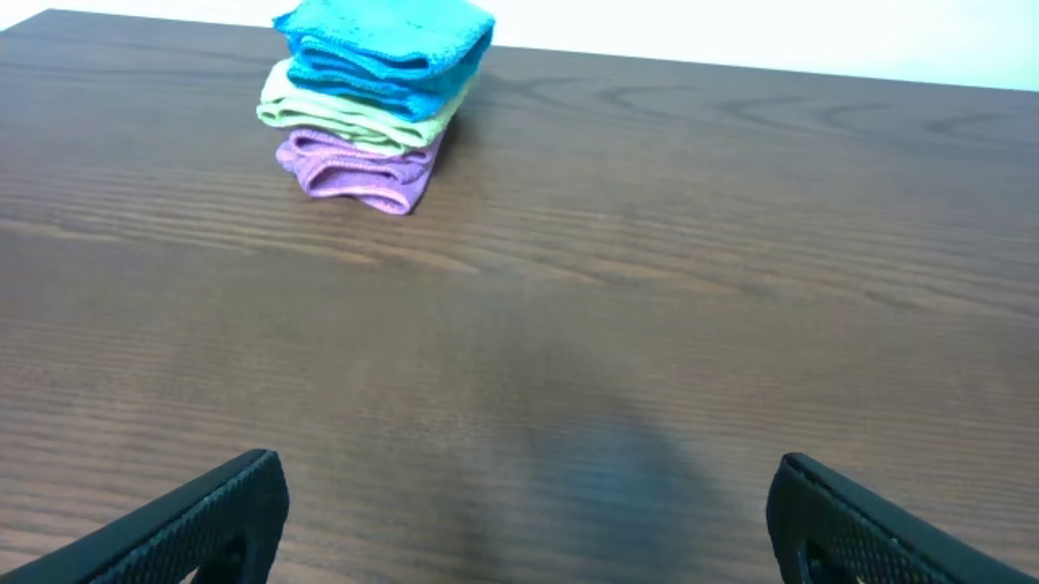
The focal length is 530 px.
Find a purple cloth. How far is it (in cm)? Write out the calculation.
Pixel: (341, 171)
Edges: (283, 166), (429, 176)
Apparent size = √((429 - 283)² + (176 - 166)²) = 146 px
Real size ≈ 9.7 cm
Depth = focal length · real size / apparent size = 530 · 9.7 / 146 = 35.2 cm
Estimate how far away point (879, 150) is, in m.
0.453
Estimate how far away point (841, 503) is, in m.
0.074
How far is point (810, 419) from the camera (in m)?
0.261
